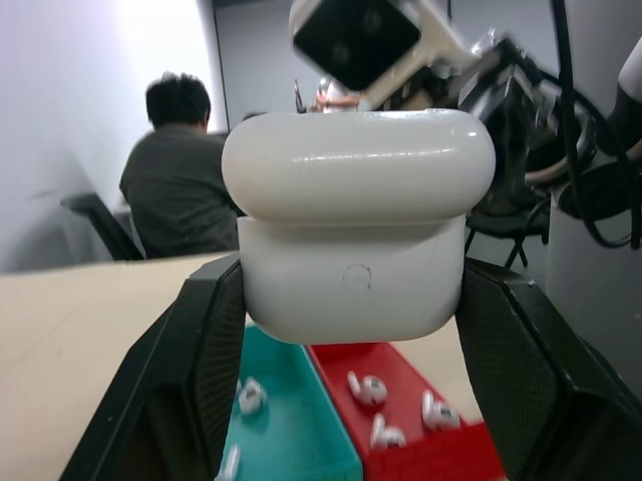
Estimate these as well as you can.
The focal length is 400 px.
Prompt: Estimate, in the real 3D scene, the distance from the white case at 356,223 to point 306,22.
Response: Approximately 0.119 metres

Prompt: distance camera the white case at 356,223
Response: Approximately 0.082 metres

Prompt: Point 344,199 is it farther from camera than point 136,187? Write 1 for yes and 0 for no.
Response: 0

